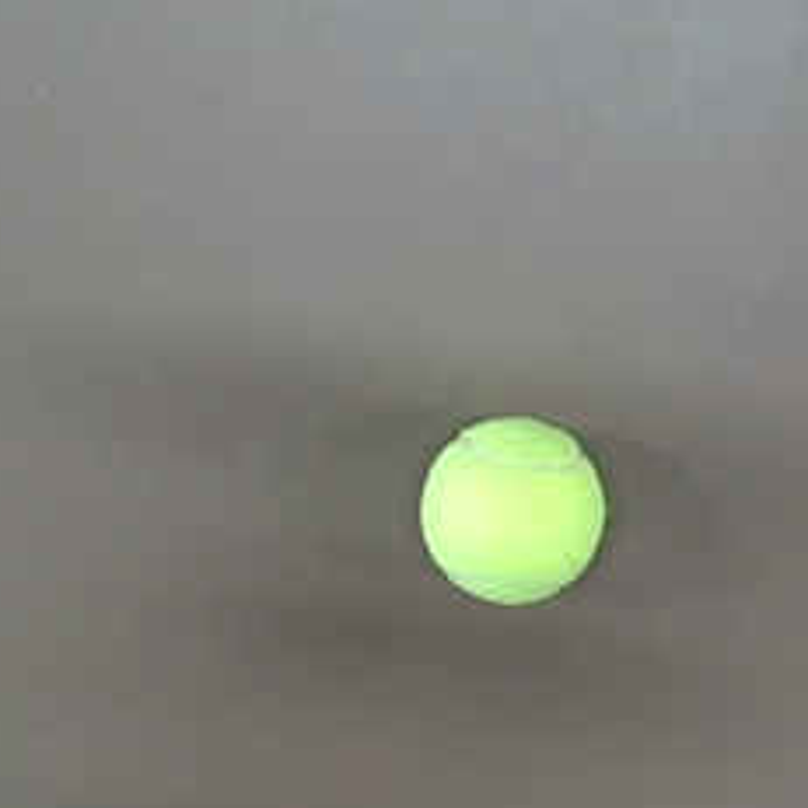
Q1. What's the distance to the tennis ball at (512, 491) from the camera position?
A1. about 0.464 m

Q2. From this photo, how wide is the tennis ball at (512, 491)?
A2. about 0.063 m

